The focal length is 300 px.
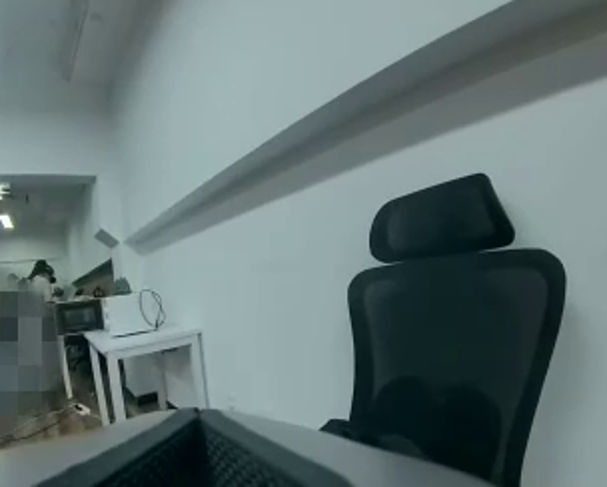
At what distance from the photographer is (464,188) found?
704mm

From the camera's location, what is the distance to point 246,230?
1.313 meters

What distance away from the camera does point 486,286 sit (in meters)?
0.646

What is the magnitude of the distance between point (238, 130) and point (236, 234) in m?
0.480

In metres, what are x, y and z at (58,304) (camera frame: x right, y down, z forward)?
(-1.551, 0.403, 1.500)

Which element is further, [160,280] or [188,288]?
[160,280]

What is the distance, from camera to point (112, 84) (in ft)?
7.533

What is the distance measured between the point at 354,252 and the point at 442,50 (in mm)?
590

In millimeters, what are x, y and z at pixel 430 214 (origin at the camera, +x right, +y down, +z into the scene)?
(313, -71, 764)

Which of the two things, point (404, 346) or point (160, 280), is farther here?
point (160, 280)

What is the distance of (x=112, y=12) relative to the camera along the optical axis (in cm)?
160.5

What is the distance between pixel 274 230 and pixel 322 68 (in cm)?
61.2

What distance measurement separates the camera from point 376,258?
0.841 m

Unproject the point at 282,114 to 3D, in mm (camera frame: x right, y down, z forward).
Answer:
(-52, -406, 928)

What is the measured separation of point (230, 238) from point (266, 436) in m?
1.350

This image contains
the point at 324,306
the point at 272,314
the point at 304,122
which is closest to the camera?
the point at 304,122

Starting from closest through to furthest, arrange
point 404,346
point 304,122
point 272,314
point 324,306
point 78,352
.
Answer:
point 404,346 → point 304,122 → point 324,306 → point 272,314 → point 78,352

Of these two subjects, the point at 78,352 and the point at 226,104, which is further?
the point at 78,352

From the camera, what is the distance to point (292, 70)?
88.8cm

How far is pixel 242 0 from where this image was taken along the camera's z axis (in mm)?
1015

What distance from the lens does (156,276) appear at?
6.602ft

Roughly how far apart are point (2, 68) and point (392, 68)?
3029 millimetres

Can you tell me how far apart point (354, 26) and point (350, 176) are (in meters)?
0.427
